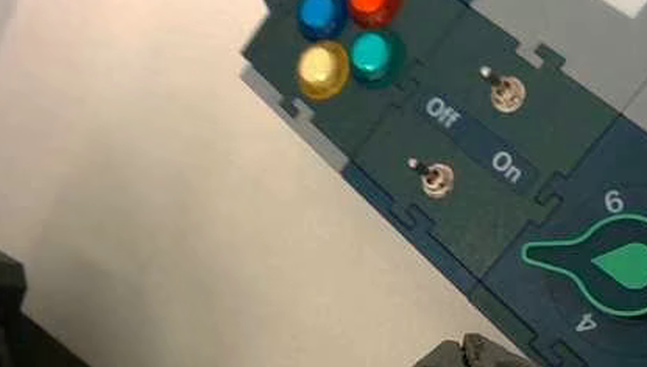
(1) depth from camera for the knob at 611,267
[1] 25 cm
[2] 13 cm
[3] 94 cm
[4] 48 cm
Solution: [1]
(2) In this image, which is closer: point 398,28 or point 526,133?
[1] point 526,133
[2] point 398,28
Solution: [1]
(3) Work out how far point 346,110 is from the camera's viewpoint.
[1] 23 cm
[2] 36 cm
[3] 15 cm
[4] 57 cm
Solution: [2]
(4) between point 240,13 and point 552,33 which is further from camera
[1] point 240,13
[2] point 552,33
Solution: [1]
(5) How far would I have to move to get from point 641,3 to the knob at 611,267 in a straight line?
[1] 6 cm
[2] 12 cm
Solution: [2]
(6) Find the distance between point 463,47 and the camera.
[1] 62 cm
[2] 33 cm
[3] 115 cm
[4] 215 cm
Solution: [2]
